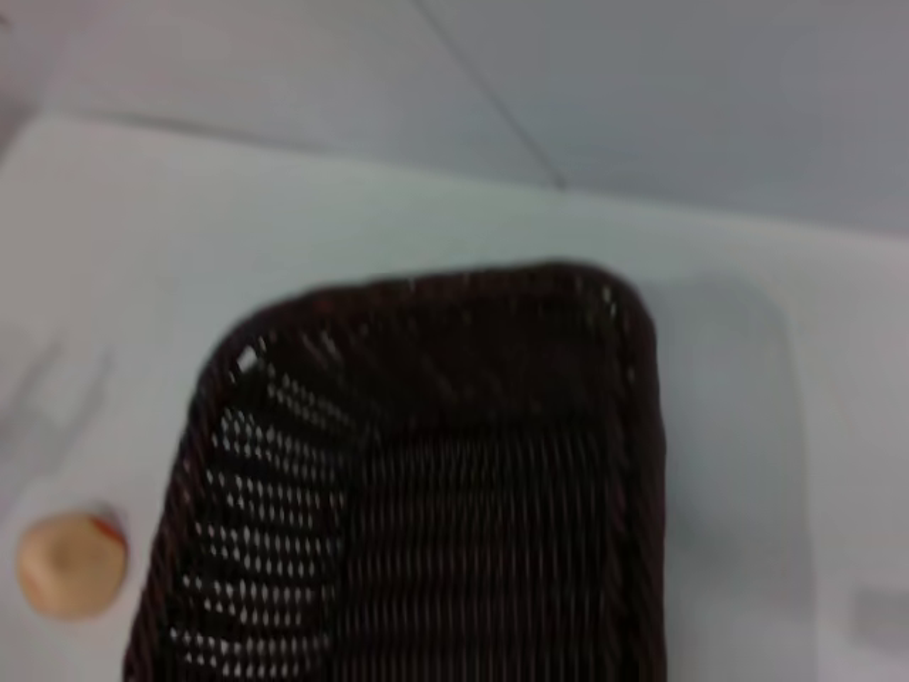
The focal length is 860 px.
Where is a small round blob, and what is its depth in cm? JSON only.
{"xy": [71, 563], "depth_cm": 46.4}
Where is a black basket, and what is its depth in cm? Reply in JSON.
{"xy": [456, 482], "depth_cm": 40.0}
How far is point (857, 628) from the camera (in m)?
0.302
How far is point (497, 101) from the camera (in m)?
0.384
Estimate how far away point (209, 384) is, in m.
0.380
